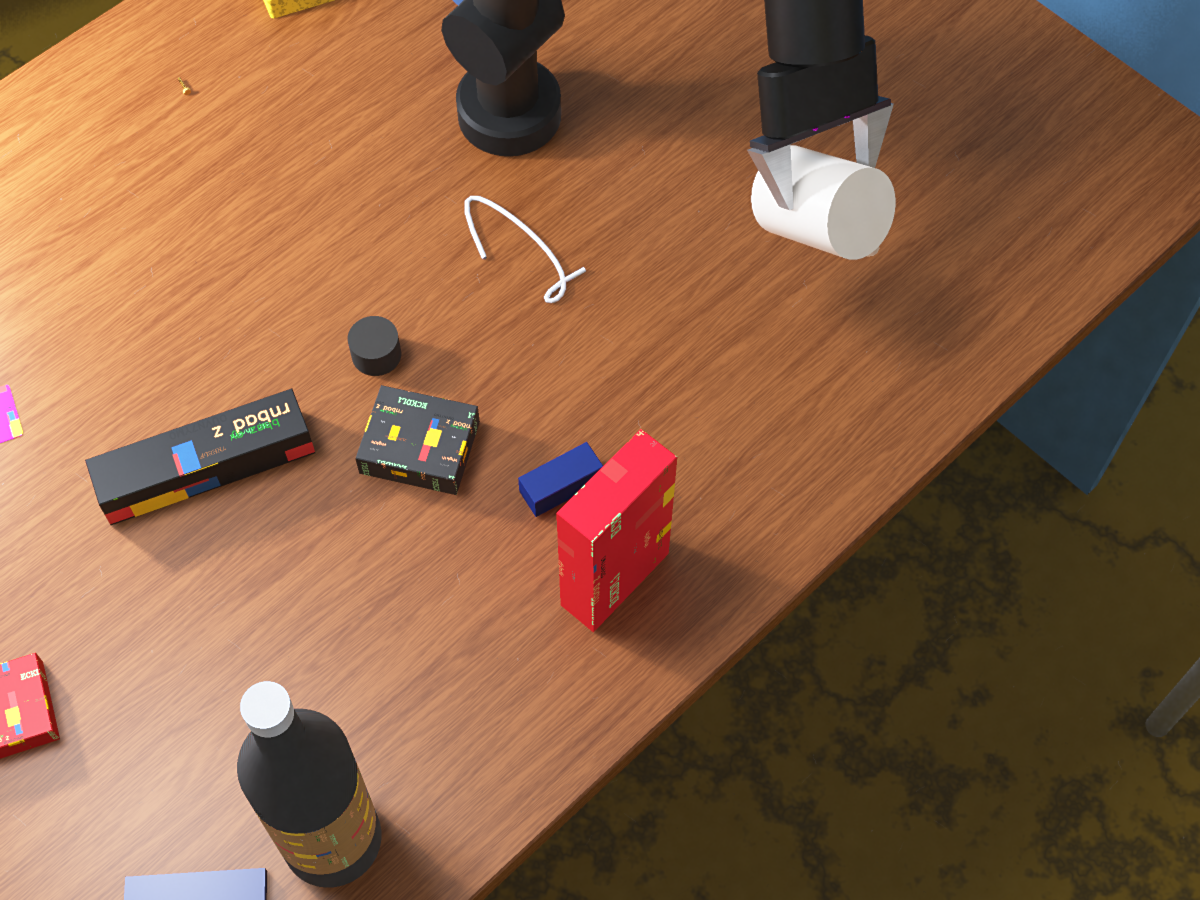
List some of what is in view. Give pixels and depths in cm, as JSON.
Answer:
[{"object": "box", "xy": [199, 457], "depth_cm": 142.4}, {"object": "cap", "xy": [374, 345], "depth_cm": 148.7}]

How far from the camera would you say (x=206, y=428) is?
1.437m

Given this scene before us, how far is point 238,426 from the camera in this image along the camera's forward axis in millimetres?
1438

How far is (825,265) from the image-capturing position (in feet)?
5.126

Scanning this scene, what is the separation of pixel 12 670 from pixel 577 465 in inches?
18.76

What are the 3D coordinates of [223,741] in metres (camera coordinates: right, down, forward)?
(-0.294, 0.228, 1.353)

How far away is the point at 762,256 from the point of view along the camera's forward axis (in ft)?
5.141

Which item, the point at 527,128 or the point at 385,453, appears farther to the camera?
the point at 527,128

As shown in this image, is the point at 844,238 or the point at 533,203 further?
the point at 533,203

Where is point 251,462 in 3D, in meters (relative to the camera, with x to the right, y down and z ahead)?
(-0.290, 0.010, 1.442)

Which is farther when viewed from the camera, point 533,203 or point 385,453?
point 533,203

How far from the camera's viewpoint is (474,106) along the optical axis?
5.255 ft

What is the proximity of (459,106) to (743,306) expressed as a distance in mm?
327

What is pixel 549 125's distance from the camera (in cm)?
160.3

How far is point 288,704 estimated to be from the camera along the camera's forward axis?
1.052 meters

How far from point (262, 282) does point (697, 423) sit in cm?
41.2

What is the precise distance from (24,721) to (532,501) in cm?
43.2

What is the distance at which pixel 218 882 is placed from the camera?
1293 mm
